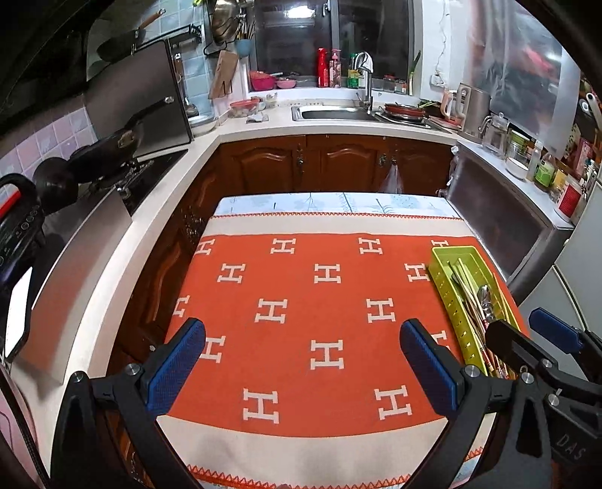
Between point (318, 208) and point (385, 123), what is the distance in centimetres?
64.0

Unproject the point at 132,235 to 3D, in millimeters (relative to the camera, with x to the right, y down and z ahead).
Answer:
(-323, -38, 363)

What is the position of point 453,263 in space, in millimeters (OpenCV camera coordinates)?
(319, 16, 404)

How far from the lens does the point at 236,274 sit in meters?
0.417

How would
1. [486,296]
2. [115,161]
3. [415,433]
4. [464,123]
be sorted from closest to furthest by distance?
[415,433]
[486,296]
[115,161]
[464,123]

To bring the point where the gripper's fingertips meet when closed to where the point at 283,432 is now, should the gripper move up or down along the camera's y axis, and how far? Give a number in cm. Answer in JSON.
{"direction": "down", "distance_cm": 18.8}

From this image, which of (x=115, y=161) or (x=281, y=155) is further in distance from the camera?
(x=281, y=155)

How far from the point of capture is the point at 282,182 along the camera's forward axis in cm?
97.4

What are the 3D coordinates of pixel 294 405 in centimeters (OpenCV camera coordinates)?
(-0.7, 19.5, 25.6)

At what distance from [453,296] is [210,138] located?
36.09 inches

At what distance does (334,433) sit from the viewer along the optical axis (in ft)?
0.740

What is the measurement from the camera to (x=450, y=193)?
37.88 inches

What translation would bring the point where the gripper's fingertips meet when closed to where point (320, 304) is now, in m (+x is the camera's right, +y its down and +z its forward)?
(0.034, 0.045, 0.235)

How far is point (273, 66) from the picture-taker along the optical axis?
1.085 m

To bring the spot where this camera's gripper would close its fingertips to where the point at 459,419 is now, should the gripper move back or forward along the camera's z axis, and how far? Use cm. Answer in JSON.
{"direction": "back", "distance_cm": 8.7}

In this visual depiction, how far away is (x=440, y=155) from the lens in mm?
891

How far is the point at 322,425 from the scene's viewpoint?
0.234 meters

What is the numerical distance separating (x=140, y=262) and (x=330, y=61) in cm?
143.7

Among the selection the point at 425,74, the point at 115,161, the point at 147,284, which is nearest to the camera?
the point at 147,284

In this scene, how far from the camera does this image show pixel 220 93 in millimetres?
827

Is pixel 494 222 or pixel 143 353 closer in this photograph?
pixel 143 353

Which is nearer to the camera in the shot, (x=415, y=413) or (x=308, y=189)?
(x=415, y=413)

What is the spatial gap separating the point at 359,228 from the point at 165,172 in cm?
55.1

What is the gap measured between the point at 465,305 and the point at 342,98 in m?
1.352

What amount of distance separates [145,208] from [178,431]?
449 mm

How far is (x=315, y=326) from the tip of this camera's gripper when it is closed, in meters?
0.222

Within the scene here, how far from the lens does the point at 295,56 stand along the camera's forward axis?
103.5 cm
